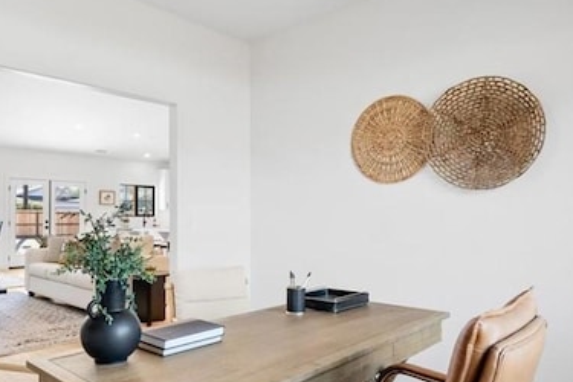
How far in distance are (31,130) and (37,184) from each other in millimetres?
2686

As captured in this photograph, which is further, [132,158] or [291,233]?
[132,158]

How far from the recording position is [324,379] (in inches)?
60.7

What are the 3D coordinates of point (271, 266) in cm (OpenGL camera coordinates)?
(-14, -66, -402)

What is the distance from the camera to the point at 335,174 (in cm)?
367

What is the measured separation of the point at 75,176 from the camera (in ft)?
34.0

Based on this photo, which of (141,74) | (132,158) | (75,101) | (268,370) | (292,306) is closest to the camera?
(268,370)

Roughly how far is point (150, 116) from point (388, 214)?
458 cm

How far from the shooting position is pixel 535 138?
9.28ft

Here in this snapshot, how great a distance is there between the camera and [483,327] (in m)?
1.08

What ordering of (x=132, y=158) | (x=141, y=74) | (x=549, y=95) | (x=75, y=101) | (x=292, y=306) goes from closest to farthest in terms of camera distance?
(x=292, y=306)
(x=549, y=95)
(x=141, y=74)
(x=75, y=101)
(x=132, y=158)

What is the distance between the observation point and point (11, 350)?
3713 millimetres

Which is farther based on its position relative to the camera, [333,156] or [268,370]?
[333,156]

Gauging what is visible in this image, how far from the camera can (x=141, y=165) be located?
38.9ft

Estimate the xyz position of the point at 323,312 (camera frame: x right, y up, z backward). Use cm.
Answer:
(17, -59, -227)

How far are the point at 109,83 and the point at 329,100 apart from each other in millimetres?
1645

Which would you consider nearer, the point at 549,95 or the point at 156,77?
the point at 549,95

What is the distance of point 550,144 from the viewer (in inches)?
111

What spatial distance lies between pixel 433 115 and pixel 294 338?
1964mm

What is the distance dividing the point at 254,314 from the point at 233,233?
6.18 ft

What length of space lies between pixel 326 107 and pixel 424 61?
2.55 feet

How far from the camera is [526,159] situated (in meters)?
2.85

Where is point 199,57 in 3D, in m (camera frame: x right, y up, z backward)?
(-0.73, 1.09, -3.88)
